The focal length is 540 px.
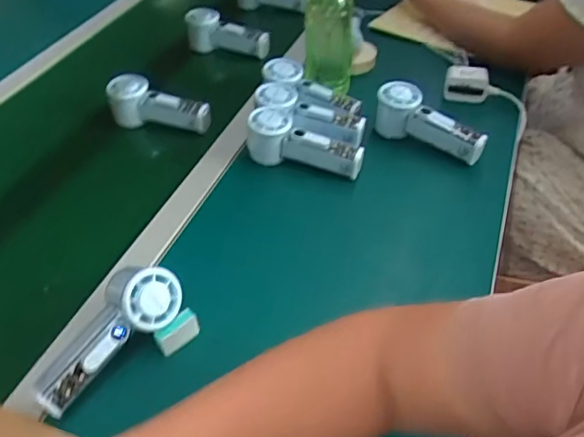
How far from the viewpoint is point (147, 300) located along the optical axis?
19.13 inches

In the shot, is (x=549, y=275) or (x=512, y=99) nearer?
(x=512, y=99)

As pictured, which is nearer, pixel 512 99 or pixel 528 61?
pixel 512 99

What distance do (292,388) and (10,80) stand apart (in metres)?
1.044

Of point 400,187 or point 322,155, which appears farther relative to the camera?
point 400,187

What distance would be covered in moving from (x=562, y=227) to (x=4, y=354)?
1.151m

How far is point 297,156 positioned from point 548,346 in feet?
1.471

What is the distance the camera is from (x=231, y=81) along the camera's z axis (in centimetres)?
101.4

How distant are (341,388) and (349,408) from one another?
0.047 feet

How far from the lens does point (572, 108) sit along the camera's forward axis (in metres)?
0.937

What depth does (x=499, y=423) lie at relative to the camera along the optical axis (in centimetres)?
30.9

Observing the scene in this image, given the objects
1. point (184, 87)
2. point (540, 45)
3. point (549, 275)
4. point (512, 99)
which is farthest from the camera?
point (184, 87)

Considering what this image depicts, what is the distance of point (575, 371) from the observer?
0.266 m

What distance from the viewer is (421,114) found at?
69.9cm

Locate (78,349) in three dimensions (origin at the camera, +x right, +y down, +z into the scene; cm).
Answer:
(-18.8, 11.5, 47.2)

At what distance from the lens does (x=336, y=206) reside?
2.619ft

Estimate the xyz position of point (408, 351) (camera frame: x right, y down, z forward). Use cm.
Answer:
(7.6, 8.6, 35.2)

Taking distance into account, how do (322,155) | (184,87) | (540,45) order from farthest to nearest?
(184,87)
(540,45)
(322,155)

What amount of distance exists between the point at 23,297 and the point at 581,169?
1.109 metres

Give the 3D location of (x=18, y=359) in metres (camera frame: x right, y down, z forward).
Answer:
(-0.610, 0.313, 1.189)

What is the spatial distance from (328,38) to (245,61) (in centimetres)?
21.8

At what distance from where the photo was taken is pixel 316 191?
0.756m

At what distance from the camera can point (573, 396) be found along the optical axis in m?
0.265
